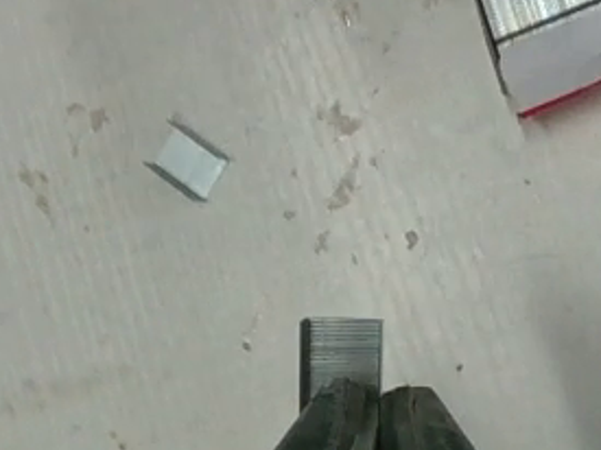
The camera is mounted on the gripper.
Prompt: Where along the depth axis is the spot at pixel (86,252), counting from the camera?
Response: 25.8 centimetres

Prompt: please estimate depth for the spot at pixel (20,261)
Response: 26.7 centimetres

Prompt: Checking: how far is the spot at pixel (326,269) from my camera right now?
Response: 23.1 centimetres

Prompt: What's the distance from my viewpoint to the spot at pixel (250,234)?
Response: 23.9 centimetres

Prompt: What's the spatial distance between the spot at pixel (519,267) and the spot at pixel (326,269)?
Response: 4.7 centimetres

